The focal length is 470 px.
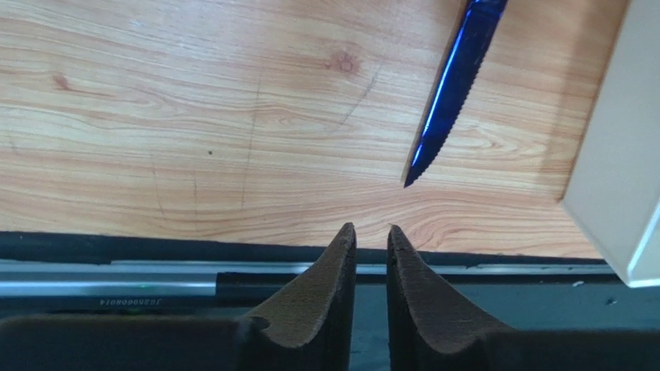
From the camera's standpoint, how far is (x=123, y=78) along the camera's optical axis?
0.228 m

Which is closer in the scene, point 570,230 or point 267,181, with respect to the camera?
point 267,181

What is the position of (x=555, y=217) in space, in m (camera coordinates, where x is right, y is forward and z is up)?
(0.152, 0.300, -0.021)

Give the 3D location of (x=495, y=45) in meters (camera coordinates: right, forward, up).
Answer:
(0.086, 0.234, 0.073)

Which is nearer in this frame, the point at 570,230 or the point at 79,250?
the point at 79,250

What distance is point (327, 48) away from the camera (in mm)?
228

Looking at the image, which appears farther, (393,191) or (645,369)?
(393,191)

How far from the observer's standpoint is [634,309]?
35.7 cm

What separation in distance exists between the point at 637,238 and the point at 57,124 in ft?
0.975

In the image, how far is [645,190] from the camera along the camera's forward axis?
0.225 meters

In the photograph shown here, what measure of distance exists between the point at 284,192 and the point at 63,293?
0.472 feet

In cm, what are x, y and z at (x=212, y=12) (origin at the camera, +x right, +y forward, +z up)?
(-5.3, 21.6, 7.9)

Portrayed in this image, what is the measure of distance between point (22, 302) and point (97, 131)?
12.0 centimetres

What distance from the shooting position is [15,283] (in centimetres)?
28.4

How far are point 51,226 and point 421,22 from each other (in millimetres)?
225

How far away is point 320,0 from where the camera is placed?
21.6 centimetres

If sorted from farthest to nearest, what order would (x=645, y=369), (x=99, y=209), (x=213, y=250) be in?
(x=213, y=250), (x=99, y=209), (x=645, y=369)

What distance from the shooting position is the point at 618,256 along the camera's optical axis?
24.1 cm

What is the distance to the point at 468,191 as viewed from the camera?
0.281 meters

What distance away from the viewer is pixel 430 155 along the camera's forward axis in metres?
0.263

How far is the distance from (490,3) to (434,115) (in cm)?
6.3

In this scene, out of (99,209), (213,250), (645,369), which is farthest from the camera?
(213,250)

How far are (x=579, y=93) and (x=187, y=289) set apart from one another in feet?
0.857
